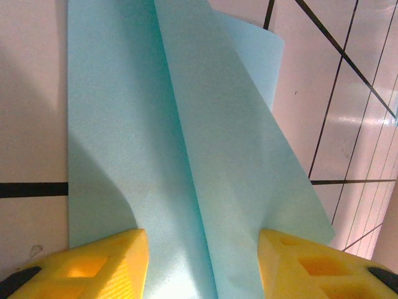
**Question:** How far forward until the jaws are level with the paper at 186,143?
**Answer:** around 1.5 centimetres

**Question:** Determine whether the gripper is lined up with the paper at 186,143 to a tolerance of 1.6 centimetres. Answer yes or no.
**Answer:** no

